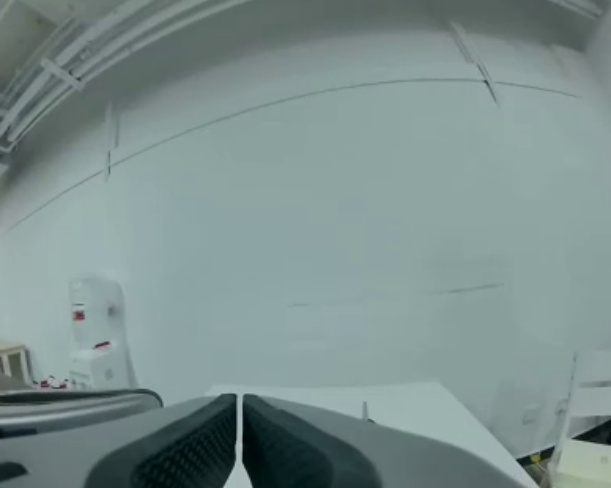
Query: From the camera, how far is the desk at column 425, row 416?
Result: Its depth is about 0.58 meters.
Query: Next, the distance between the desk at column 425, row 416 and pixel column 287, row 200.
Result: approx 1.01 meters
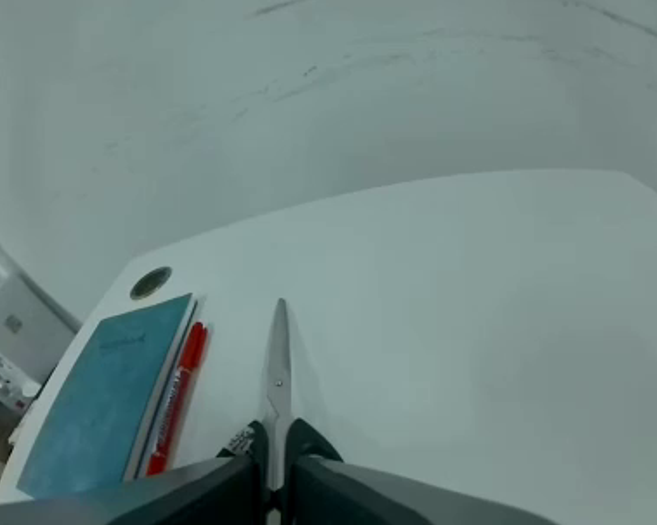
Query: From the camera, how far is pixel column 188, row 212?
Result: Its depth is about 0.58 meters.
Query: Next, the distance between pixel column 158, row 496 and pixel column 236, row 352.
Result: approx 0.14 meters
